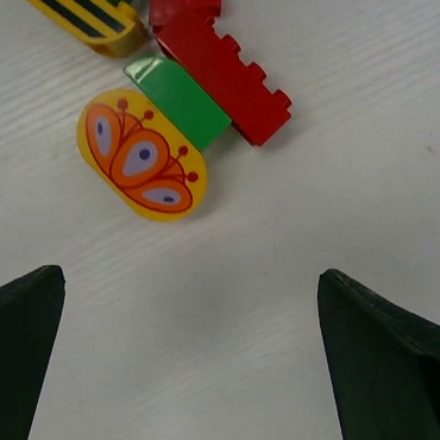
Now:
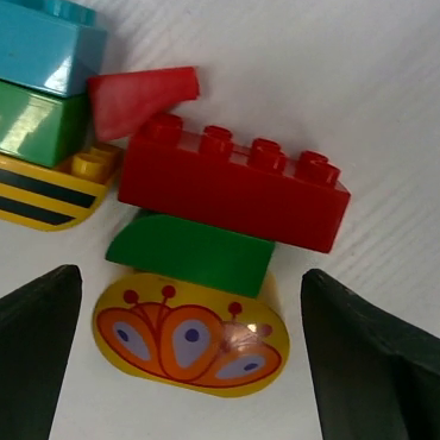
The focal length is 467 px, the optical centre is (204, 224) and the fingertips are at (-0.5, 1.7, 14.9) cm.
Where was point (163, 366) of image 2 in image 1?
[111, 166]
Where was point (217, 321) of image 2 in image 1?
[166, 153]
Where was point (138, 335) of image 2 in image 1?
[110, 134]
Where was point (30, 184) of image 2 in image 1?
[85, 3]
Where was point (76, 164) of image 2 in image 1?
[121, 5]
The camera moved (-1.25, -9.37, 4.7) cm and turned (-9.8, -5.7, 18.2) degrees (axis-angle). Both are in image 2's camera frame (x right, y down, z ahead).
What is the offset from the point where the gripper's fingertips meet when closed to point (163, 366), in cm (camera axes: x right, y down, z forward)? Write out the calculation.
In image 1: (111, 166)
Lens distortion: small
Without the rotation = (111, 166) rotated by (9.8, 5.7, -18.2) degrees = (129, 111)
Disparity in y = 111 - 366 = -255 px
Pixels from centre = 111 - 224 = -113 px
Depth = (focal length × move down - pixels from centre × move ahead) / disparity = (467 × (-9.37) - (-113) × 4.7) / (-255) = (-4375.79 - (-531.1)) / (-255) = -3844.69 / (-255) = 15.1 cm
Right of the camera = (x - centre x) × depth / focal length = (163 - 204) × 15.1 / 467 = -1.3 cm
Down from the camera = (y - centre y) × depth / focal length = (366 - 224) × 15.1 / 467 = 4.6 cm
Offset = (right, down, depth) - fingertips = (-1.3, 4.6, 15.1) - (-0.5, 1.7, 14.9) = (-0.8, 2.9, 0.2) cm
Between the fingers? no
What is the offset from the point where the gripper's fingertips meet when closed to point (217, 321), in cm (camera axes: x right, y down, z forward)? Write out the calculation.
In image 1: (166, 153)
Lens distortion: small
Without the rotation = (166, 153) rotated by (9.8, 5.7, -18.2) degrees = (177, 79)
Disparity in y = 79 - 321 = -242 px
Pixels from centre = 79 - 224 = -145 px
Depth = (focal length × move down - pixels from centre × move ahead) / disparity = (467 × (-9.37) - (-145) × 4.7) / (-242) = (-4375.79 - (-681.5)) / (-242) = -3694.29 / (-242) = 15.3 cm
Right of the camera = (x - centre x) × depth / focal length = (217 - 204) × 15.3 / 467 = 0.4 cm
Down from the camera = (y - centre y) × depth / focal length = (321 - 224) × 15.3 / 467 = 3.2 cm
Offset = (right, down, depth) - fingertips = (0.4, 3.2, 15.3) - (-0.5, 1.7, 14.9) = (0.9, 1.5, 0.4) cm
Between the fingers? maybe
